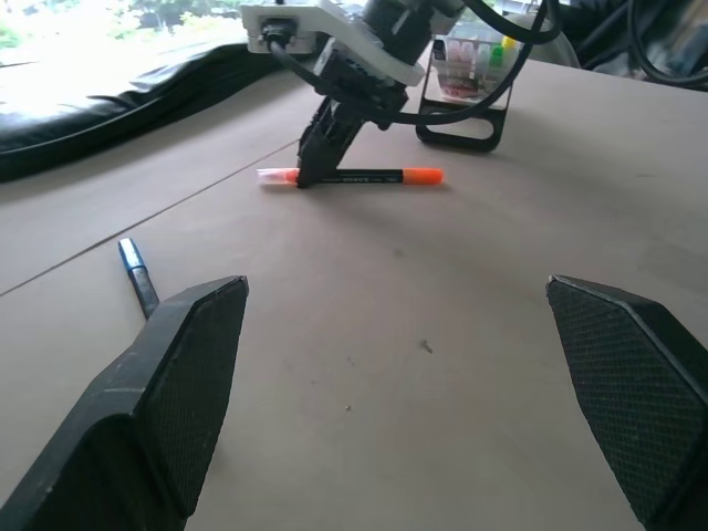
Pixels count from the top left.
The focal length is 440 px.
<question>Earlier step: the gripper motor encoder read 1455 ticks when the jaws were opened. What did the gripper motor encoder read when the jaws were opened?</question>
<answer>It read 1455 ticks.</answer>
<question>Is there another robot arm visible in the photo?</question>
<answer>Yes, near the top.</answer>
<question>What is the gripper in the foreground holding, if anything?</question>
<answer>Nothing; its jaws are open and empty.</answer>
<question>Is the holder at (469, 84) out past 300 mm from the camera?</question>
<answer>yes</answer>
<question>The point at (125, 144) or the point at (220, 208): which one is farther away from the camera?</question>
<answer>point at (125, 144)</answer>
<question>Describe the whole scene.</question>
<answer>Two open black gripper jaws frame a plain greyish-beige work surface. Near the top, another robot arm reaches down to a black marker with orange ends, and a blue-capped pen lies to the left. Behind them are a holder with colourful items in it, some black cables and a bright window area.</answer>
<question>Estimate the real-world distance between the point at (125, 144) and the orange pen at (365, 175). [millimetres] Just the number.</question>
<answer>211</answer>
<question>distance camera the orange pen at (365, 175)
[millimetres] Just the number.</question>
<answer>332</answer>
